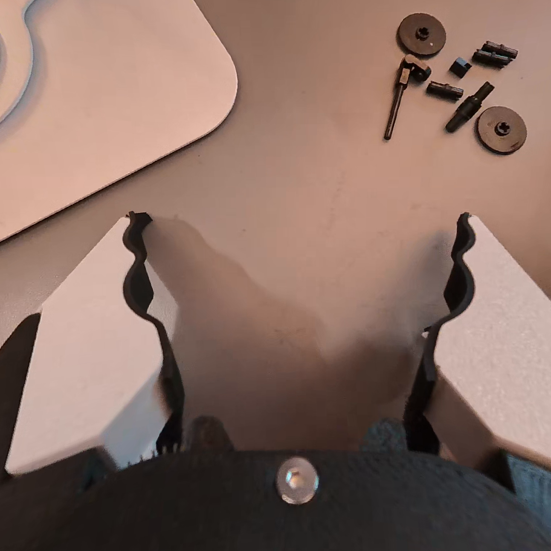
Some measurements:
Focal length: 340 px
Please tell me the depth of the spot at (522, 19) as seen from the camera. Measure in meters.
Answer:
0.154 m
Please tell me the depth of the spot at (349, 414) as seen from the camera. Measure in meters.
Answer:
0.140 m
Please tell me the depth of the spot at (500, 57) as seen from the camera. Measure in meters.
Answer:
0.147 m
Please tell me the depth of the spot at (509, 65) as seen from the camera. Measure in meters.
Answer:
0.152 m
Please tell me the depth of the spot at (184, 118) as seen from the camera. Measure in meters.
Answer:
0.148 m
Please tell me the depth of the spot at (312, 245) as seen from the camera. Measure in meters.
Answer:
0.146 m
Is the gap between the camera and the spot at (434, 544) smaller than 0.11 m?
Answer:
Yes
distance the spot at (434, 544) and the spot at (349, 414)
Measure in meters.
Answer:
0.097 m
